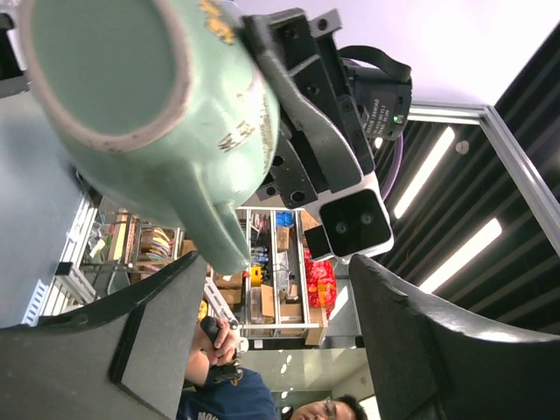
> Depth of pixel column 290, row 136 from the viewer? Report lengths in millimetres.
Roughly 172 millimetres
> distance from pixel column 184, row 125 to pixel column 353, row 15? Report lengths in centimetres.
Roughly 62.6 centimetres
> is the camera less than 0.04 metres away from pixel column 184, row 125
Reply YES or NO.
NO
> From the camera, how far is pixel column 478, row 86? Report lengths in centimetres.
Roughly 73.0 centimetres
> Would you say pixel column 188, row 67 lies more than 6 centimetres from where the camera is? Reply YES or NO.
YES
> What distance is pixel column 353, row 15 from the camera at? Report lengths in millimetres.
Roughly 601 millimetres
